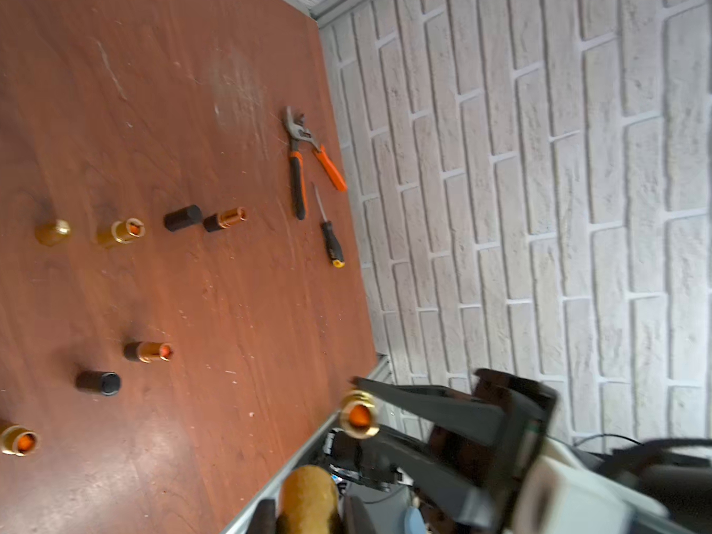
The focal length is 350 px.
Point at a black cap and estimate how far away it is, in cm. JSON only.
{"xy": [185, 216], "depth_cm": 39.9}
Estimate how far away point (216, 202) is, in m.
0.480
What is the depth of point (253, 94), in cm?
54.7
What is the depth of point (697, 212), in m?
0.524
